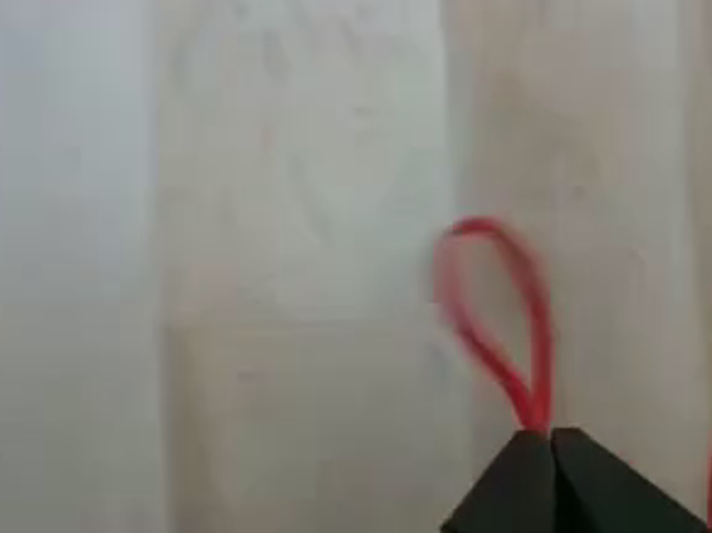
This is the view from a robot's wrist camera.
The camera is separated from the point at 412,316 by 127 millimeters.
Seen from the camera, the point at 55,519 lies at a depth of 118 millimeters.
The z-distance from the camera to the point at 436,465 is 125 millimeters.
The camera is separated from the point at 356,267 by 127 millimeters.
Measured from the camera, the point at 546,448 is 95 millimeters away.
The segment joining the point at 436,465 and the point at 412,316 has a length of 24 millimeters.
